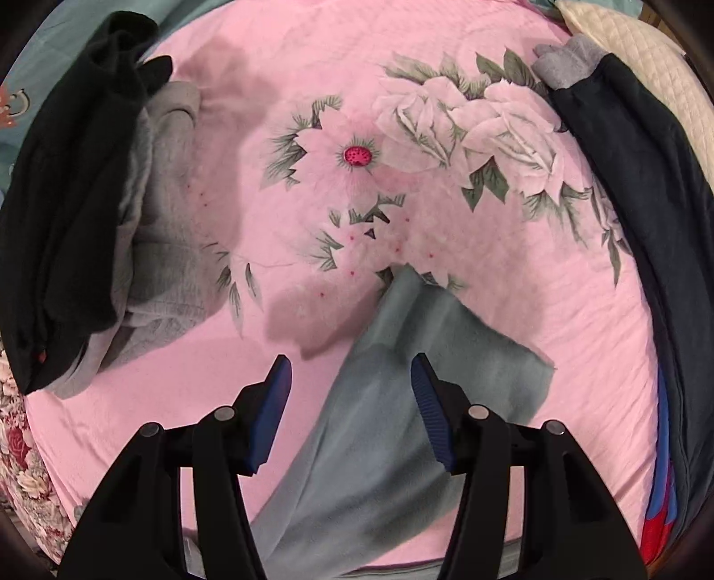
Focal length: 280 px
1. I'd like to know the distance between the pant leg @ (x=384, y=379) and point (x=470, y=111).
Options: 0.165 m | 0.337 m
0.165 m
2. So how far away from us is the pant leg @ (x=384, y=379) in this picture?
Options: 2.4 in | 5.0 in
5.0 in
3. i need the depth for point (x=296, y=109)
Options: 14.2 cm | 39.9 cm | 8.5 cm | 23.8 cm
14.2 cm
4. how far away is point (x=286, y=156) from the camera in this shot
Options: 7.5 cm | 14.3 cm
14.3 cm
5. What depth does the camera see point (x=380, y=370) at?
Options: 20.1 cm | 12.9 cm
12.9 cm
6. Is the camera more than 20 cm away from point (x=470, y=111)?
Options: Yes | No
No
